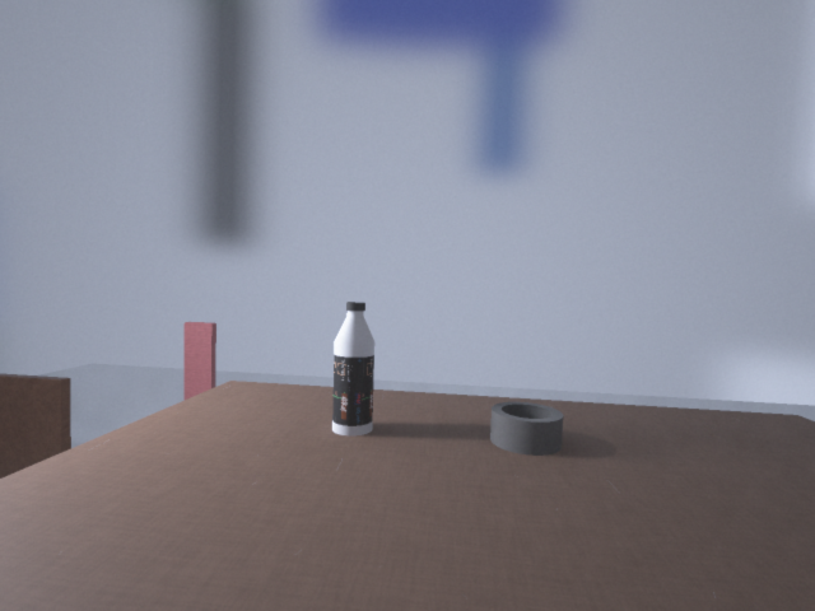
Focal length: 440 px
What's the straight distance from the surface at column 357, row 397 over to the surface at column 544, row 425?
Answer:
27.7 cm
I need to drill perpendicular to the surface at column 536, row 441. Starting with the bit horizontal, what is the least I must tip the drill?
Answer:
0 deg
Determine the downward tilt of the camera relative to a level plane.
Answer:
3 deg
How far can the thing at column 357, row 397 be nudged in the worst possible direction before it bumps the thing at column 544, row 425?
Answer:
18.7 cm
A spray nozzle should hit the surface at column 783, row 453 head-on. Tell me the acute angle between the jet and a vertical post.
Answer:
0 deg
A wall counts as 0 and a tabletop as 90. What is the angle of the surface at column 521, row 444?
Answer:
0 deg
